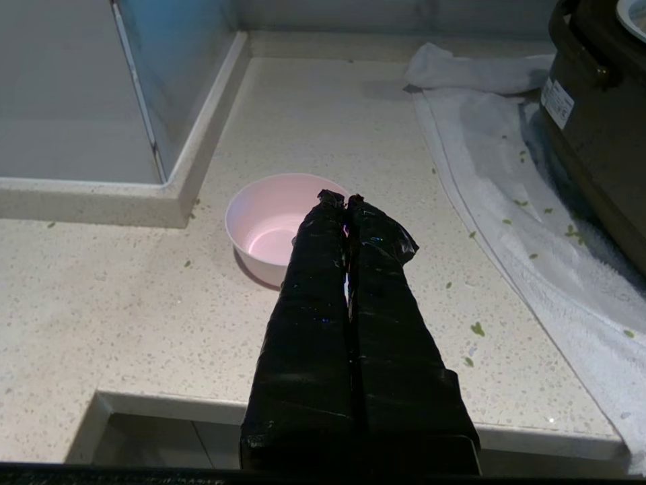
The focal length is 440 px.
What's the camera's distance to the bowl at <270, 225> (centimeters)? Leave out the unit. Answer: 41.3
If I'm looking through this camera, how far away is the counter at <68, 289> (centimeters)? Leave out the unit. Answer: 34.4
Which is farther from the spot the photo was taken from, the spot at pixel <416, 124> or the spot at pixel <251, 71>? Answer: spot at pixel <251, 71>
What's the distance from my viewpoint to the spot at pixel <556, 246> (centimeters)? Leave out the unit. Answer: 40.6
